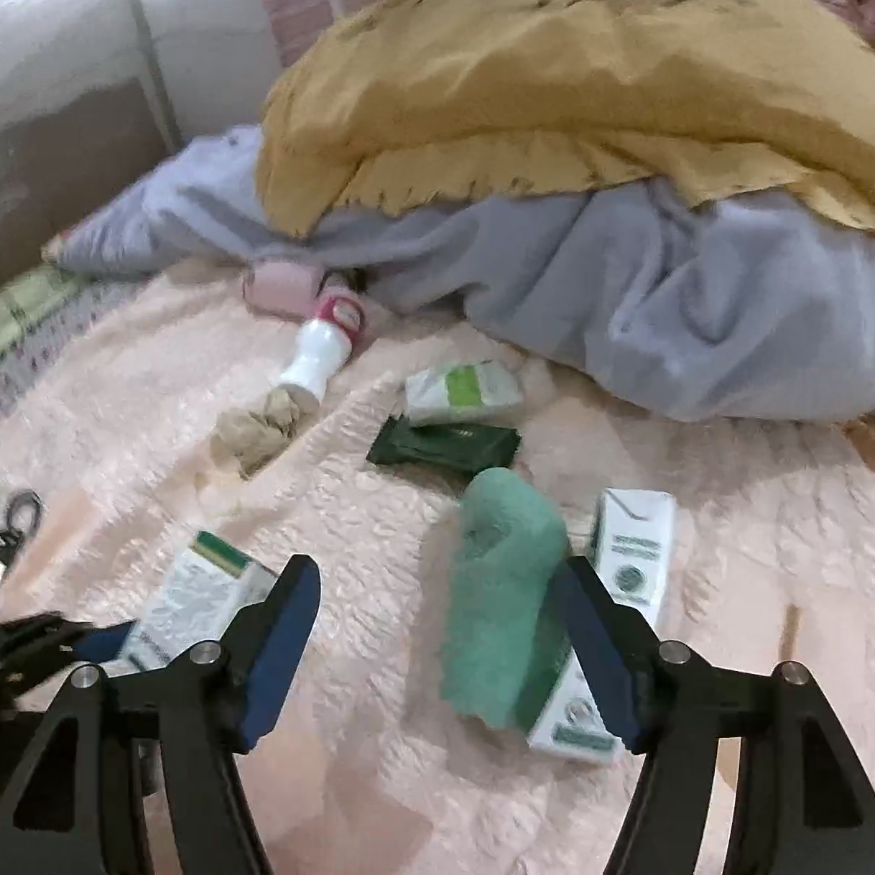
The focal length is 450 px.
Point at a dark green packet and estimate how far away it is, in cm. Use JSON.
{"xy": [469, 448], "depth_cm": 27.2}
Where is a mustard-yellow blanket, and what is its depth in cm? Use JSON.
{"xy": [393, 121], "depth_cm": 26.8}
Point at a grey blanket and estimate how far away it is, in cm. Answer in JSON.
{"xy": [744, 305], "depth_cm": 16.3}
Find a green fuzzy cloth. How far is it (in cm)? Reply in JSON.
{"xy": [505, 646], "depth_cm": 16.8}
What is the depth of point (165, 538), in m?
0.284
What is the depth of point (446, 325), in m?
0.353
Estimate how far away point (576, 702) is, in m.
0.136
